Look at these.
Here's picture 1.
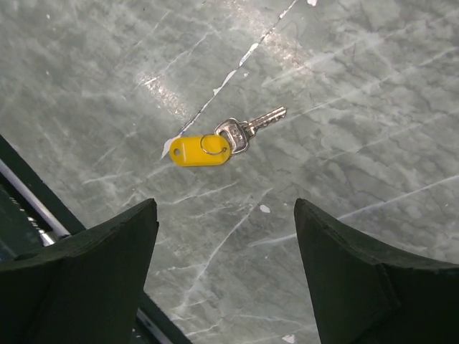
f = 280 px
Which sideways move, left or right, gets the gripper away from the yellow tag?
Right.
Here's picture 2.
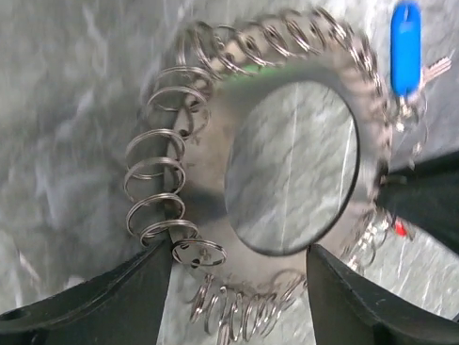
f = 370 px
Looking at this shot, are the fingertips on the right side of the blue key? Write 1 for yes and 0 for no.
0
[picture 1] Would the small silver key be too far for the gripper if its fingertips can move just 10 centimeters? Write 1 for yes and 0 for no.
0
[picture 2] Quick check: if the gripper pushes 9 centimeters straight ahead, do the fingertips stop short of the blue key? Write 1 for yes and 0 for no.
1
